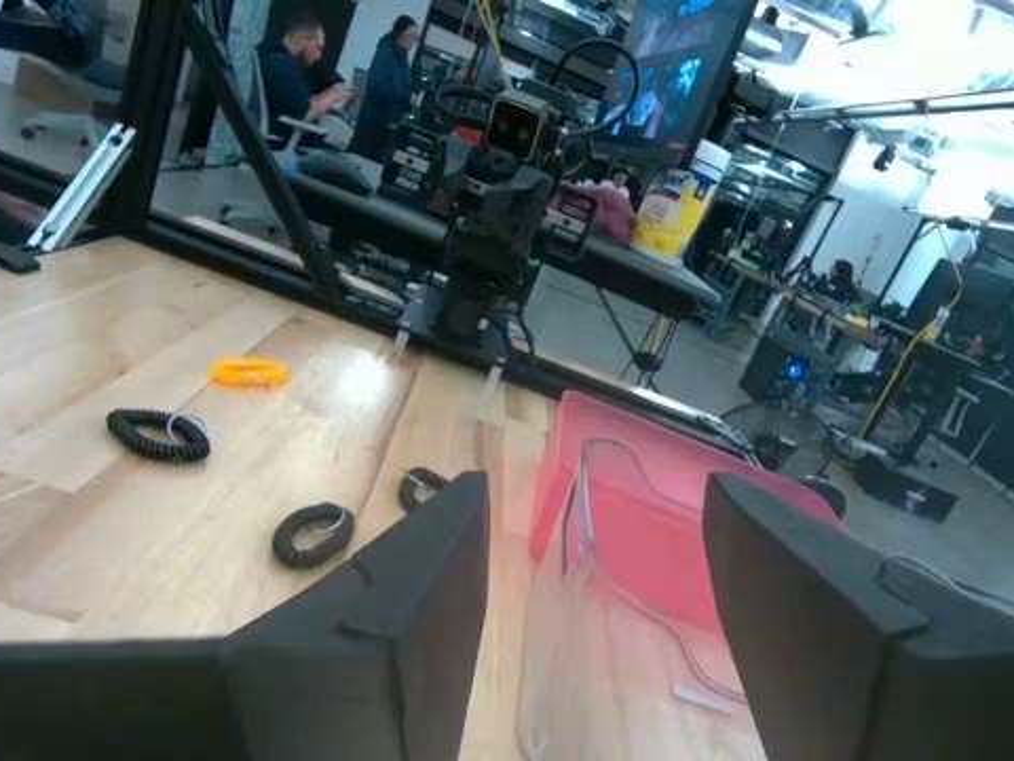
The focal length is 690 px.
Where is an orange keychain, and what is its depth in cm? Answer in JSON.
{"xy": [237, 370], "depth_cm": 52.4}
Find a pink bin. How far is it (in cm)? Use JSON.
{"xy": [645, 497], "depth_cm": 43.1}
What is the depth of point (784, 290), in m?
4.967
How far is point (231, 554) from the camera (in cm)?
35.4
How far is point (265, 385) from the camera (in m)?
0.529
